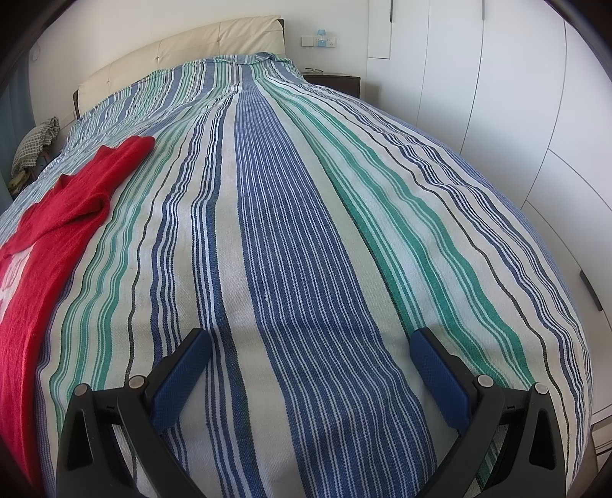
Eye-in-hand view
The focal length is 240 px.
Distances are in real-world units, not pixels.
distance pixel (273, 314) to pixel (399, 185): 12.1 centimeters
camera-to-pixel (403, 248) distance: 11.5 centimeters
closest to lens, pixel (447, 263) or pixel (182, 105): Pixel (447, 263)
